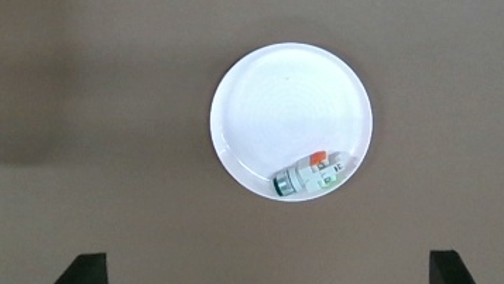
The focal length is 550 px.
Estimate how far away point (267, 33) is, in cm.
62.3
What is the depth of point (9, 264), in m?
0.669
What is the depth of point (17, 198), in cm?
65.7
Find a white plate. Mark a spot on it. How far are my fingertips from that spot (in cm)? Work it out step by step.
Where the fingertips would meet: at (269, 262), depth ≈ 16.4 cm
White plate: at (291, 102), depth ≈ 62.8 cm
Ahead = object depth - fingertip depth = 62.8 - 16.4 = 46.4 cm
Right of the fingertips ≈ -0.5 cm
Down from the fingertips ≈ -1.5 cm
Distance = sqrt(ahead^2 + right^2 + down^2) = sqrt(46.4^2 + (-0.5)^2 + (-1.5)^2) = 46.4 cm
